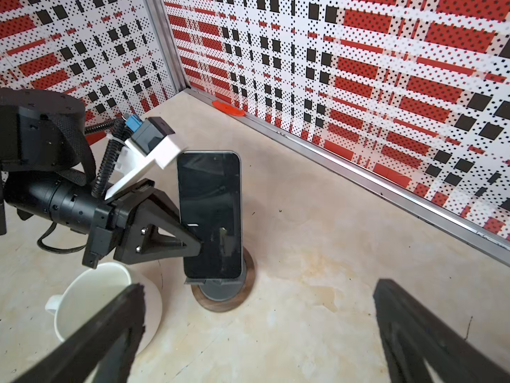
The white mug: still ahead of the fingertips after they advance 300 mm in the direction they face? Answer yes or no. No
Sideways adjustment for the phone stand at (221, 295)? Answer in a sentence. The sideways correction needed to align the end effector with the phone stand is 52 mm to the left.
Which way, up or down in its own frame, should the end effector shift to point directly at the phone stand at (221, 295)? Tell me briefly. Go down.
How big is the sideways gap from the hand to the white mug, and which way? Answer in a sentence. Taken left-right from the claw, the white mug is located 201 mm to the left.
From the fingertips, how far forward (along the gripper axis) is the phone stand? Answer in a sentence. Only counting the approach direction, the phone stand is forward of the fingertip plane by 156 mm.
